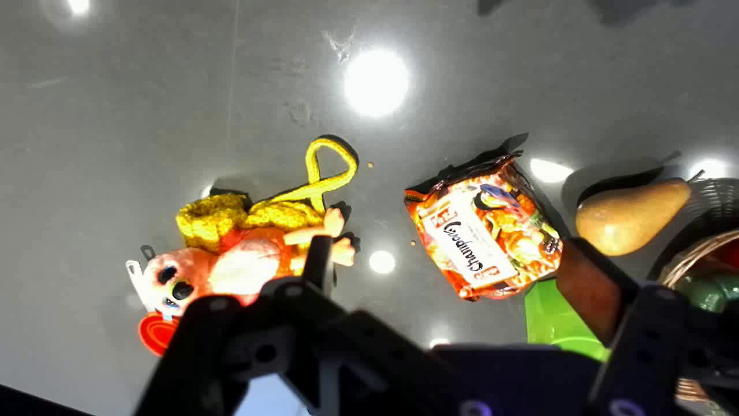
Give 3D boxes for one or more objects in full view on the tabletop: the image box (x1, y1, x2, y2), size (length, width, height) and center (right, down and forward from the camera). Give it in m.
- yellow knitted bag: [176, 137, 357, 254]; [0.203, 0.086, 0.071]; [-0.115, -0.001, 0.500] m

